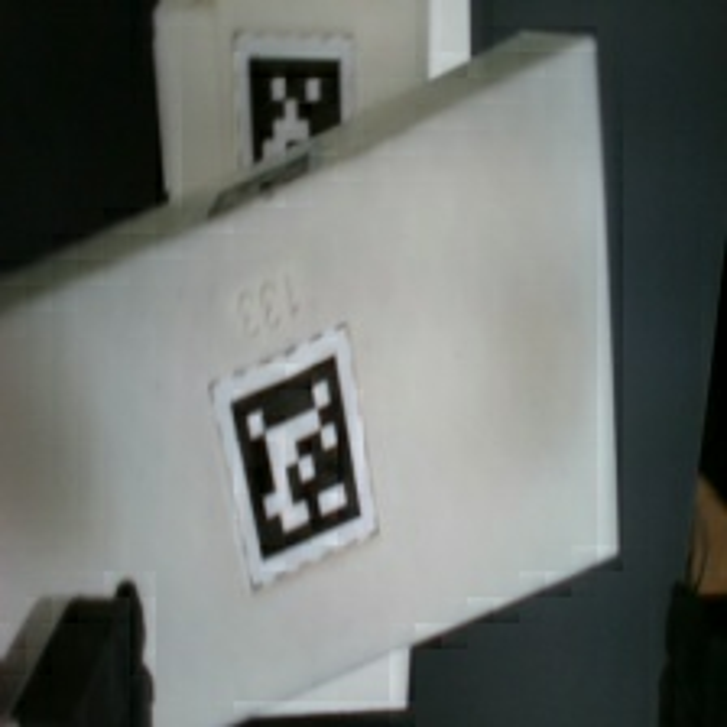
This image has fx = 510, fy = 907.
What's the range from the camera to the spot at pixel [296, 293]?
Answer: 0.089 m
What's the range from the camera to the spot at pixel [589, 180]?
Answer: 0.090 m
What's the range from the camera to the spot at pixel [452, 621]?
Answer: 0.105 m
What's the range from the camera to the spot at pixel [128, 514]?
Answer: 0.093 m
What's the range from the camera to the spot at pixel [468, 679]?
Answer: 0.314 m
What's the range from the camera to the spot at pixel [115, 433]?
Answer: 0.090 m
